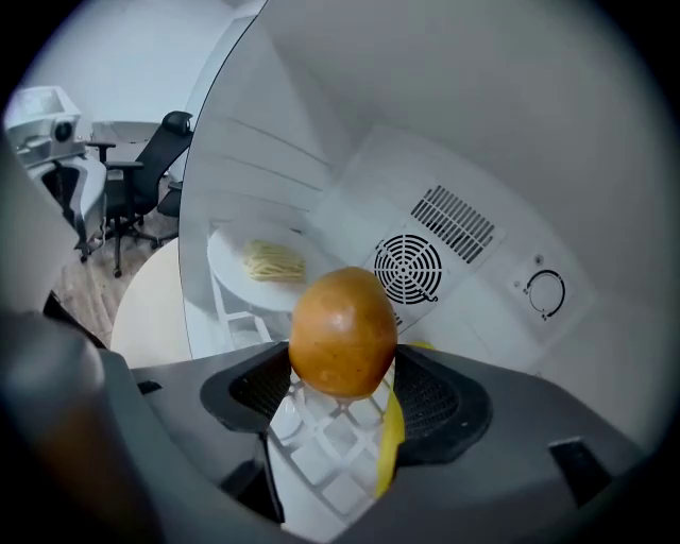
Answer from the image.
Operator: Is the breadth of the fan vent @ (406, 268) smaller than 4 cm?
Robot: No.
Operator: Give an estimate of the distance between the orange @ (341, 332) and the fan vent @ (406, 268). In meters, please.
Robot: 0.125 m
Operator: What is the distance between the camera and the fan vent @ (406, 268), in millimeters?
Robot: That's 171 mm.
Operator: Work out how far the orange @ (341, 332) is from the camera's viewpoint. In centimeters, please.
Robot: Looks like 7.3 cm.
